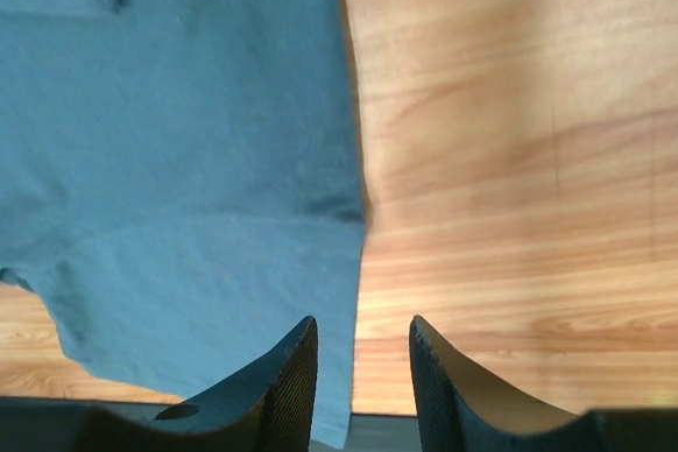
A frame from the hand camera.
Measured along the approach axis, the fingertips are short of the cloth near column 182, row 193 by 6.9cm.
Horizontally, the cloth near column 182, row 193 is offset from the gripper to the left.
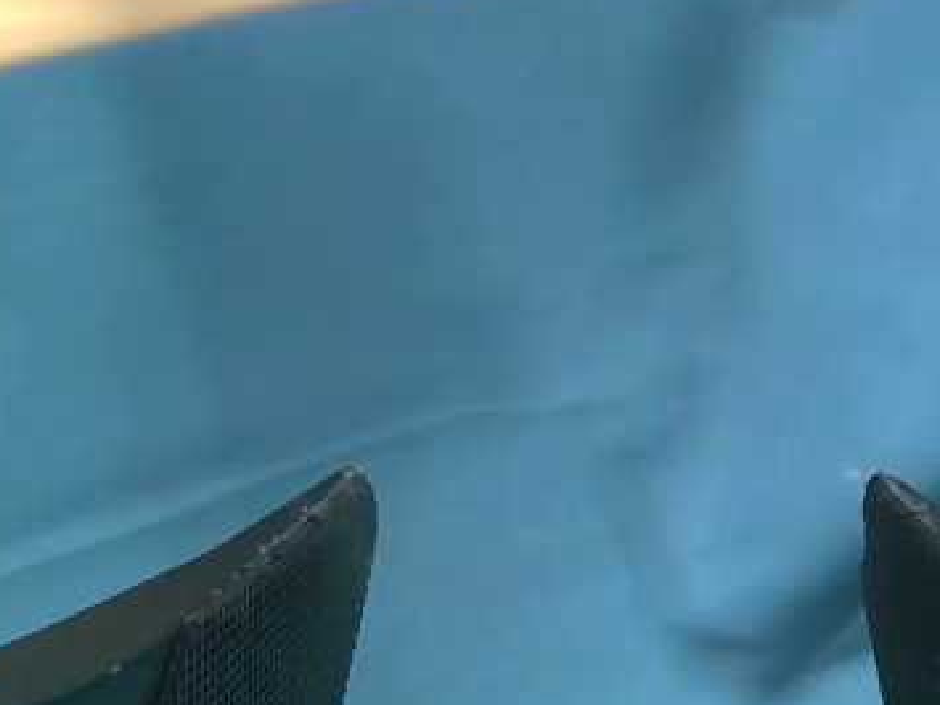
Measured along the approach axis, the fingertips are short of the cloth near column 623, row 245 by 9.9cm.
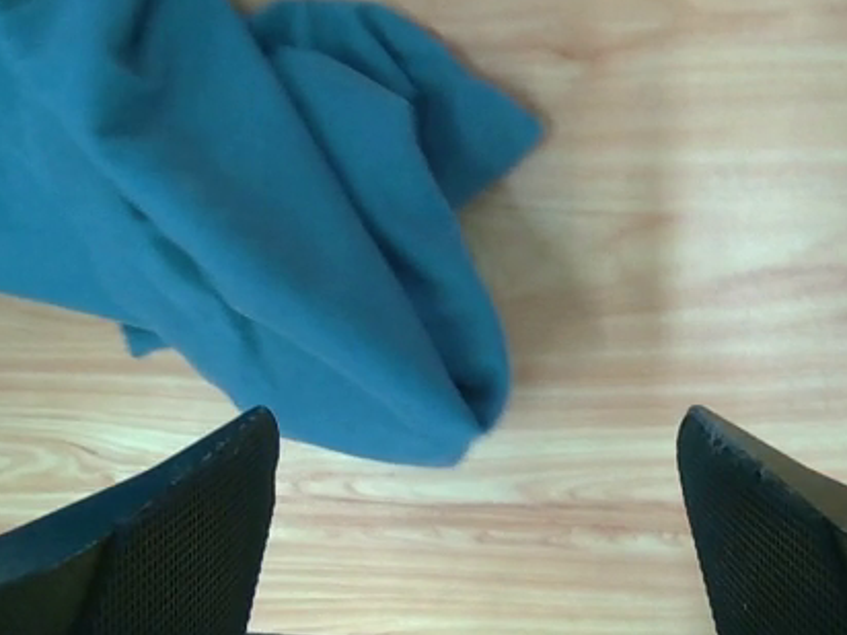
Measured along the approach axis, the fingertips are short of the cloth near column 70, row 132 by 11.7cm.
